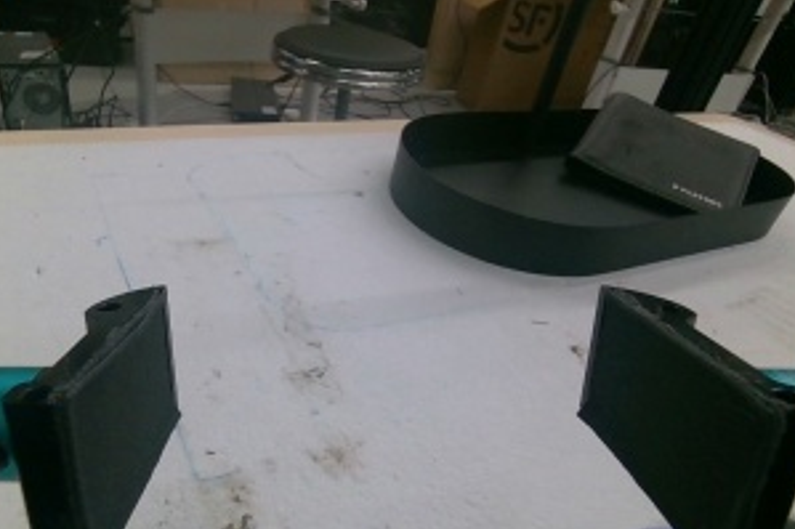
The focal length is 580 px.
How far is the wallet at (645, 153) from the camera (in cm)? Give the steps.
Physical size ≈ 11.1 cm
Edge pixels: (589, 130), (744, 194)
Size in pixels = √((744 - 589)² + (194 - 130)²) = 168 px
Depth = focal length × physical size / size in pixels = 580 × 11.1 / 168 = 38.3 cm
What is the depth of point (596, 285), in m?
0.30
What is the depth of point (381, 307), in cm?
25.9
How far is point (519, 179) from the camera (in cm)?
39.6
